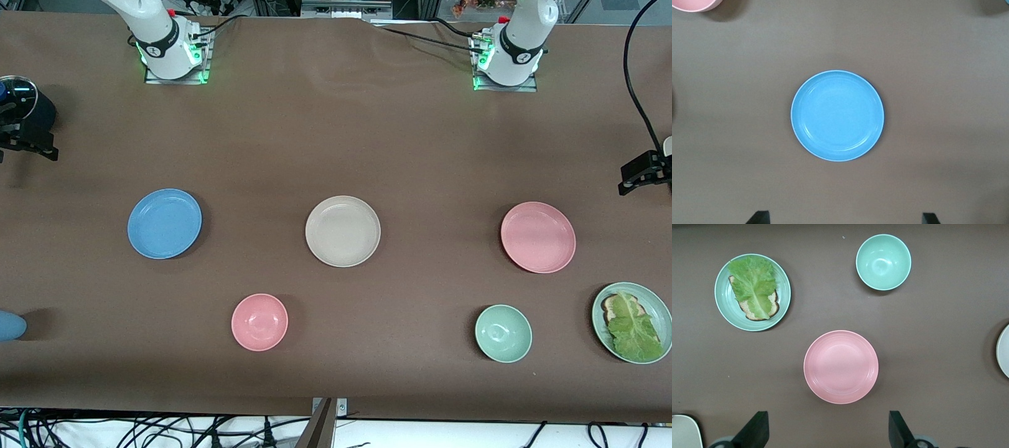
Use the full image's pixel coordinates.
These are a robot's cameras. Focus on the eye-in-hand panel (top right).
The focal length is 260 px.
Q1. Give your best guess for how wide the blue plate at (837,116) is. (Unit: cm) Digits only.
A1. 20.0

